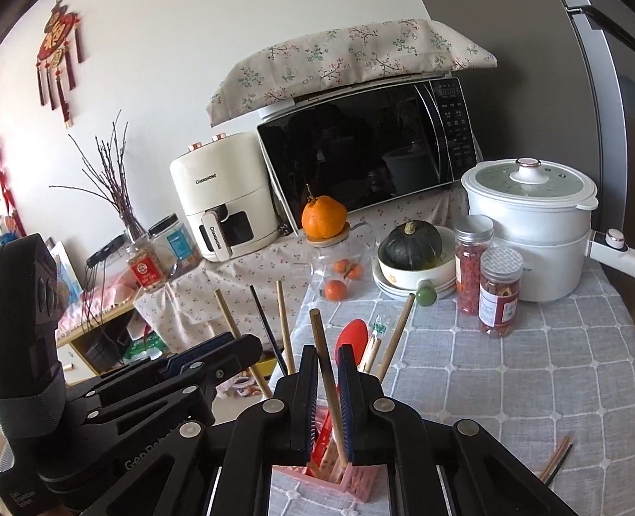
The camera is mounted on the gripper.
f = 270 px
Q1. Which one is closer to the lens, the point at (207,272) or the point at (407,111), in this image?
Options: the point at (207,272) | the point at (407,111)
A1. the point at (407,111)

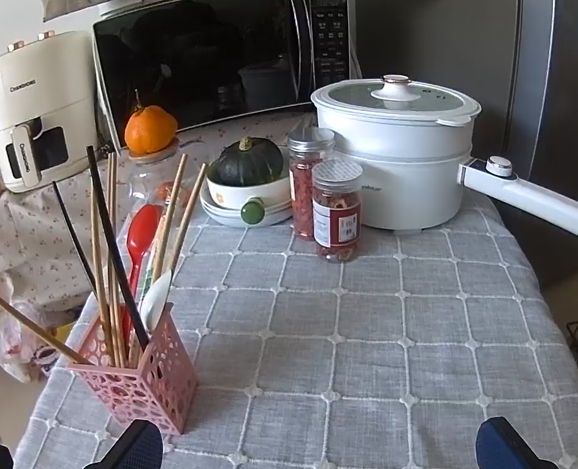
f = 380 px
Q2. Which one is closer to the lens, the point at (502,279) or the point at (129,181), in this image?
Options: the point at (129,181) | the point at (502,279)
A2. the point at (502,279)

